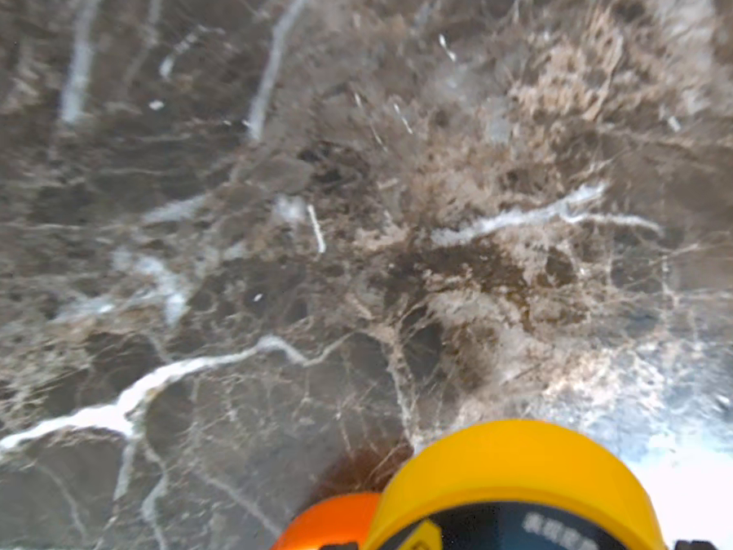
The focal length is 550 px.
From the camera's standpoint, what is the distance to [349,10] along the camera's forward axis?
14.7cm

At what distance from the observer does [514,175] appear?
0.139 m

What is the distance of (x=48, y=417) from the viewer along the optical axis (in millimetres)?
195

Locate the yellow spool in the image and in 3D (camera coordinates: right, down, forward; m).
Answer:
[515, 481], at (0.021, 0.027, 0.074)

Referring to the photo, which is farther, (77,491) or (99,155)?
(77,491)

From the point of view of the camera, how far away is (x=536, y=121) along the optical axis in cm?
13.5

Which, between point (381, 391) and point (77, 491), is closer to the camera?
point (381, 391)

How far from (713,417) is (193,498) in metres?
0.153

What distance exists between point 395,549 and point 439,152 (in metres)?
0.094

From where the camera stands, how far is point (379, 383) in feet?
0.525

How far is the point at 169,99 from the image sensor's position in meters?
0.167

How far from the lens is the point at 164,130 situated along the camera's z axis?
16.9cm

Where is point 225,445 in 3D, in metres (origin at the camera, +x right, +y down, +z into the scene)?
(-0.038, 0.046, 0.179)

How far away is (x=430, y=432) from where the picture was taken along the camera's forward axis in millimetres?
158

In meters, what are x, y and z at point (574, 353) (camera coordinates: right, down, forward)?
(0.056, 0.020, 0.141)

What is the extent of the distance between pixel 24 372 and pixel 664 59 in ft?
0.657

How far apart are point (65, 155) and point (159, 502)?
9.8 centimetres
